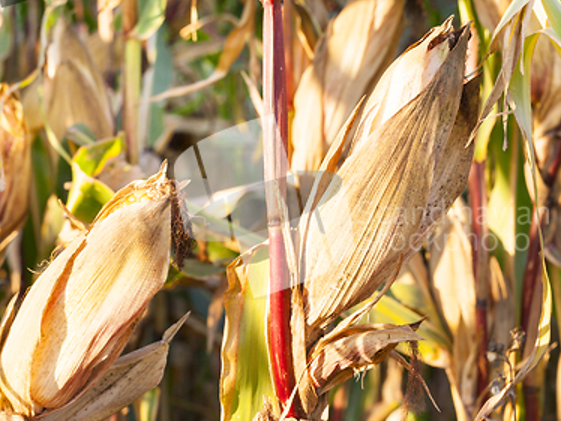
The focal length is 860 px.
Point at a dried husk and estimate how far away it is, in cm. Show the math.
Pixel: (392, 182)
Edge pixels: (311, 328), (467, 29)
Apparent size = sqrt((467 - 311)**2 + (328 - 29)**2) = 337 px
Physical size ~ 20.2 cm
Depth = focal length * physical size / apparent size = 860 * 20.2 / 337 = 51.5 cm
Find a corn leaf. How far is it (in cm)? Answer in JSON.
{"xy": [107, 394], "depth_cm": 58.9}
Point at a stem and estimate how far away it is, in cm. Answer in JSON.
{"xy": [276, 200], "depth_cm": 50.7}
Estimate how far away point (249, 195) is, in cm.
73.9
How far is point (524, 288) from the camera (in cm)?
73.4
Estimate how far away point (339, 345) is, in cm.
52.4
